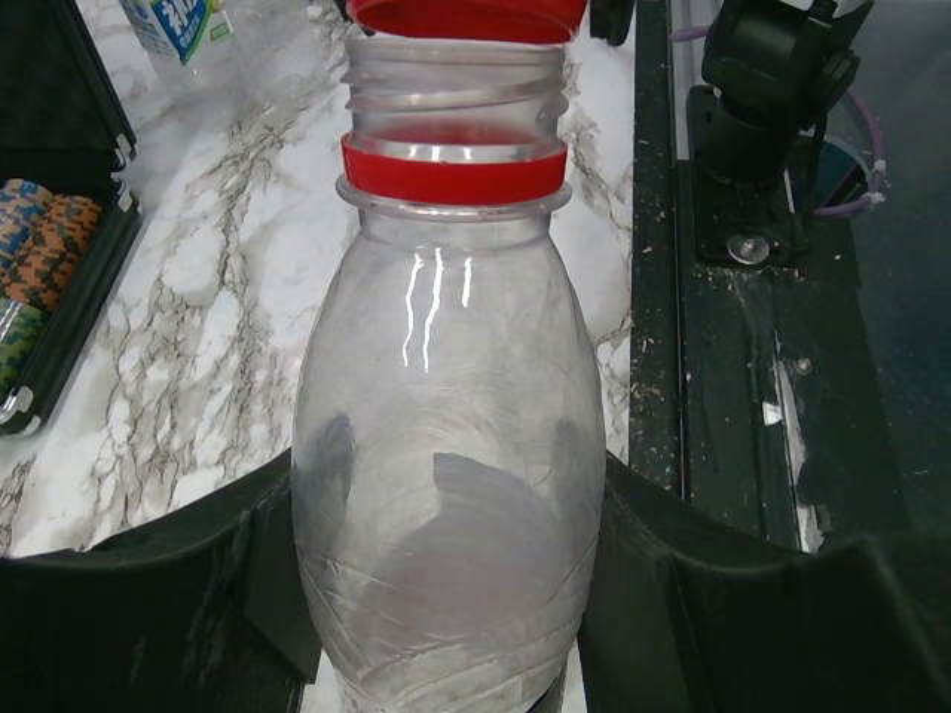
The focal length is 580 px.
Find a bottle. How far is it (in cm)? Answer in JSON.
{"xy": [186, 36], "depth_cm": 44.5}
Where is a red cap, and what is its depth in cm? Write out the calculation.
Location: (513, 25)
Edge pixels: (357, 22), (580, 22)
Size in the image = 580 − 357 = 223 px
True size ≈ 2.6 cm
Depth = focal length × true size / size in the image = 580 × 2.6 / 223 = 6.8 cm
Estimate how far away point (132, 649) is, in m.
0.06
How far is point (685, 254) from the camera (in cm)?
43.6
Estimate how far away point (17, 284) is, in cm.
38.4
